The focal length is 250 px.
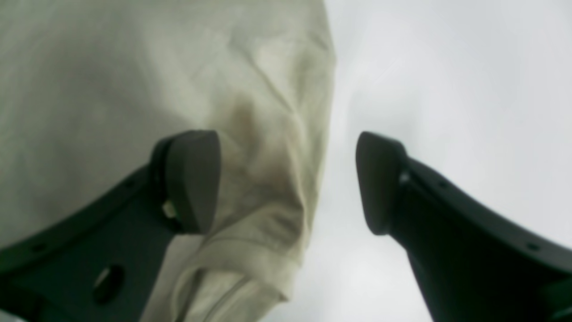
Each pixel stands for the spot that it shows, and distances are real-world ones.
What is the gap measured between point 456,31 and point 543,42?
0.09 metres

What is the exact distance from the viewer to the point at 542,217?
215mm

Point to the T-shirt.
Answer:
(133, 89)

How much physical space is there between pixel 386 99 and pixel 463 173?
0.309ft

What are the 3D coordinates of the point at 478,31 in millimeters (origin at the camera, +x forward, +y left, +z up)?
(231, -183, 124)

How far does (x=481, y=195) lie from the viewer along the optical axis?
0.21 meters

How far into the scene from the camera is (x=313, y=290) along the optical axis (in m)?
0.20

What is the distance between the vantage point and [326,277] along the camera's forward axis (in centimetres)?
20.0

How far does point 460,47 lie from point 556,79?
10.2 centimetres

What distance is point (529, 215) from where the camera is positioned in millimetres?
215

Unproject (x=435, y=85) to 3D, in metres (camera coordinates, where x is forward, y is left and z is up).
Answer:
(0.221, -0.135, 0.069)

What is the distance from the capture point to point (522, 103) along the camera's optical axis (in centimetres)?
22.5

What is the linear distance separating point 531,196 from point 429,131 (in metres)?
0.11

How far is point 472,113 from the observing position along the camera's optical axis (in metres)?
0.22

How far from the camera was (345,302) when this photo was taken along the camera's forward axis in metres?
0.20
